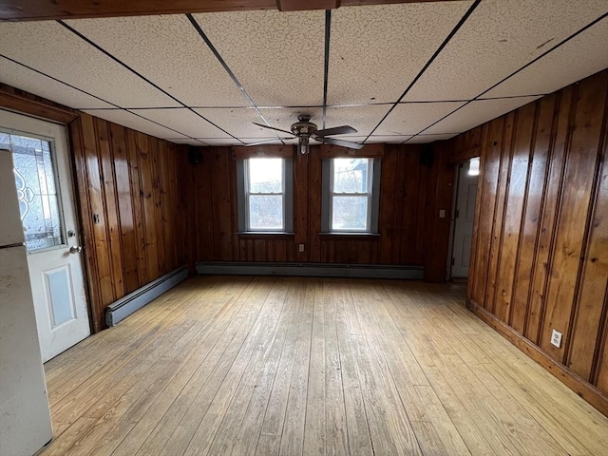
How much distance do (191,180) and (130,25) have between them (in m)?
3.39

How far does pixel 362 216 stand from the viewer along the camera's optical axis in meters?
4.34

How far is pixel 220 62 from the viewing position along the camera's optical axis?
148 centimetres

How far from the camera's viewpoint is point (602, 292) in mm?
1633

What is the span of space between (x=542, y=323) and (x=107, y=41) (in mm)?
3523

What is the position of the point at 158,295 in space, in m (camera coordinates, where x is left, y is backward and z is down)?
(2.05, -3.54, 0.96)

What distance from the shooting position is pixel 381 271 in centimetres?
429

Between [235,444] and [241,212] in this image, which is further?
[241,212]

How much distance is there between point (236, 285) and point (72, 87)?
9.70 ft

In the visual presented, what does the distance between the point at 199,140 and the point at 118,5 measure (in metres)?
2.95

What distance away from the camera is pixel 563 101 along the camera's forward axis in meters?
1.90

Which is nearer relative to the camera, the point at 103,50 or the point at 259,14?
the point at 259,14

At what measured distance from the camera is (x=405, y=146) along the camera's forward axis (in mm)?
4027

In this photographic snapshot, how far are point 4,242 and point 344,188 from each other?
3.83 m

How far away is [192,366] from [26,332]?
1.11m

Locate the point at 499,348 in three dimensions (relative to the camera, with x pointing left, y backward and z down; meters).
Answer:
(-1.80, -2.32, 1.11)

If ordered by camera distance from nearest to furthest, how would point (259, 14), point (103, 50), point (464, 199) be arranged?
point (259, 14), point (103, 50), point (464, 199)

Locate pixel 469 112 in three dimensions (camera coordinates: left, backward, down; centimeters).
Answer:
(-159, -242, -111)

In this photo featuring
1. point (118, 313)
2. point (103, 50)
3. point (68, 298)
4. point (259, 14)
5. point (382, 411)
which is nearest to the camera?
point (259, 14)

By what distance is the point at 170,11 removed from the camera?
3.24ft

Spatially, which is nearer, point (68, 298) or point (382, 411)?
point (382, 411)

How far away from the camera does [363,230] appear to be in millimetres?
4355

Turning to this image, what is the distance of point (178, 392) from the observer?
5.87ft
